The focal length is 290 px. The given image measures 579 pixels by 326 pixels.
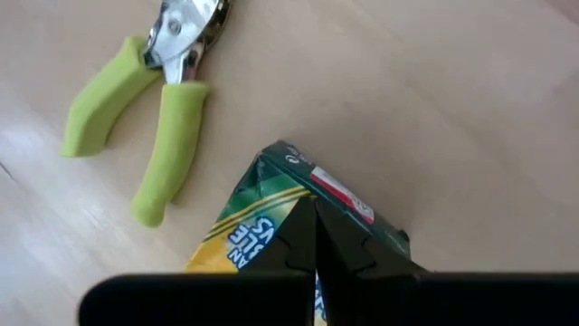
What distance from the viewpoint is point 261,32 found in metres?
0.127

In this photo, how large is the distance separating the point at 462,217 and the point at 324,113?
72mm

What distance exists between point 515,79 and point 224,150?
0.122 metres

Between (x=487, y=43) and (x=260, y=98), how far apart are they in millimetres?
91

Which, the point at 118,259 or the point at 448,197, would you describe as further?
the point at 118,259

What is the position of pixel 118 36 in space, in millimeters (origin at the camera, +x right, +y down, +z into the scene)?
(-85, -63, 147)

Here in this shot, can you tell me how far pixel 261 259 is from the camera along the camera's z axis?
63 mm

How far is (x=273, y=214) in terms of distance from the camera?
115 mm

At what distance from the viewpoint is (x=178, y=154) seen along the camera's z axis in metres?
0.135

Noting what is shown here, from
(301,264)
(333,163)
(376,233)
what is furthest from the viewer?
(333,163)

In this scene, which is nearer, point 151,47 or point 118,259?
point 151,47

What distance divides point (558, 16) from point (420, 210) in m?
0.083

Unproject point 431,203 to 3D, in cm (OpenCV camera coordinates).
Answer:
(6.0, 1.7, 12.3)

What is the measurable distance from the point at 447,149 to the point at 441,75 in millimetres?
29

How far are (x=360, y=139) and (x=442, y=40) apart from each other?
48 mm

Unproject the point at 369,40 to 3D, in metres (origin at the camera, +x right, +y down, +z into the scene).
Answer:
(0.032, -0.048, 0.117)

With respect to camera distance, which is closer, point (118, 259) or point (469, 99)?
point (469, 99)

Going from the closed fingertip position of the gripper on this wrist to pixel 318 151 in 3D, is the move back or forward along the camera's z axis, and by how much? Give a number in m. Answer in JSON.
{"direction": "forward", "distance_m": 0.023}

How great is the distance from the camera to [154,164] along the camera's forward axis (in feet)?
0.440

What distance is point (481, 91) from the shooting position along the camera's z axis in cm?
11.0

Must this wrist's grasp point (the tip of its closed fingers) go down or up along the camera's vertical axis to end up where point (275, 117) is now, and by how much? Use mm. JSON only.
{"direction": "up", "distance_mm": 39}

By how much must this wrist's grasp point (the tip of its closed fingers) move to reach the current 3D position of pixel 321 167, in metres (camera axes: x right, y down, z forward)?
(0.004, -0.016, 0.024)

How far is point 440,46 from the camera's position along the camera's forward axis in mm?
111

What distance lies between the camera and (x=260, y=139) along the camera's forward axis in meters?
0.138

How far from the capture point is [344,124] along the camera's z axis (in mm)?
126

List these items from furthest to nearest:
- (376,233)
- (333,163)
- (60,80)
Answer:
1. (60,80)
2. (333,163)
3. (376,233)

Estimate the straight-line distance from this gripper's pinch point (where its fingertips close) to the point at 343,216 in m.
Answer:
0.023
